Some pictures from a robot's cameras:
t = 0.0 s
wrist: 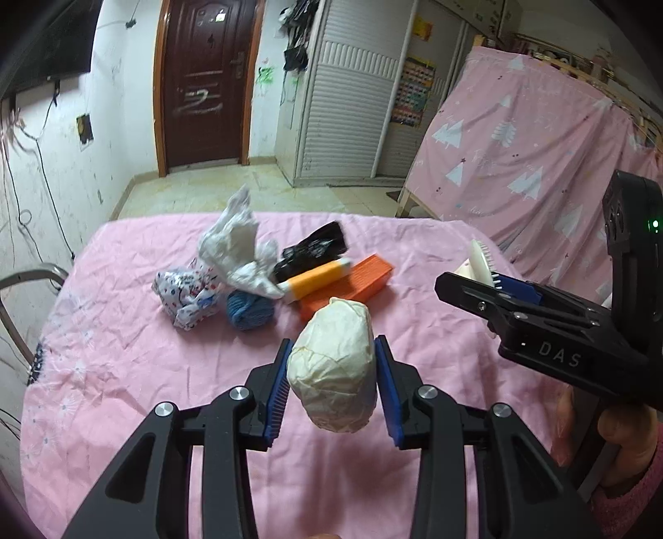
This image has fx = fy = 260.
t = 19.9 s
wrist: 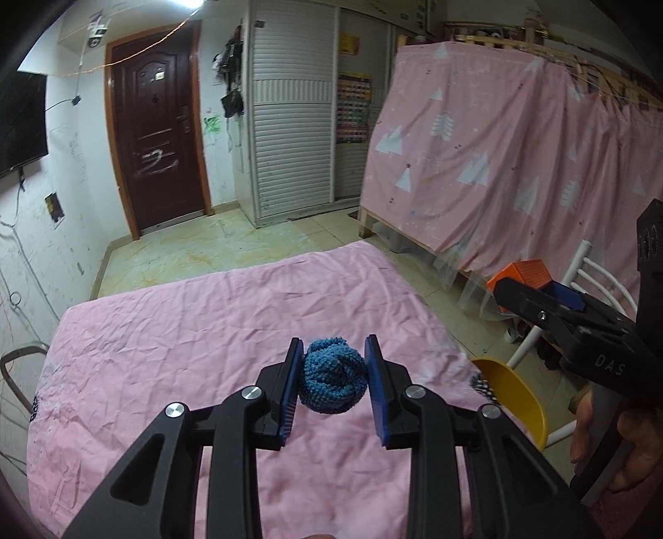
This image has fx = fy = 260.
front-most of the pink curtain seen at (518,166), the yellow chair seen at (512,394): The yellow chair
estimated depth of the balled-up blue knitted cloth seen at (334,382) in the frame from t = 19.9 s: 0.096 m
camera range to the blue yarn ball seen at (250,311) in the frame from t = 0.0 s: 0.163 m
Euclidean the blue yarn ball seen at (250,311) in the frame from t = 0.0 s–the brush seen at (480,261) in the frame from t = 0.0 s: 0.153 m
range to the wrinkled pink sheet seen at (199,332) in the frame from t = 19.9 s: 0.267 m
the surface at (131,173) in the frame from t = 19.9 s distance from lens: 1.622 m
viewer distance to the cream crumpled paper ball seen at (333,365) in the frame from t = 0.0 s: 0.085 m
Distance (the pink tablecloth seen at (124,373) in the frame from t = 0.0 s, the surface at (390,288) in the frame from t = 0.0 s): 0.238 m
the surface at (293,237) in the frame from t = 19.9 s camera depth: 1.948 m
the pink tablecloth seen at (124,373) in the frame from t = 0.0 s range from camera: 0.126 m
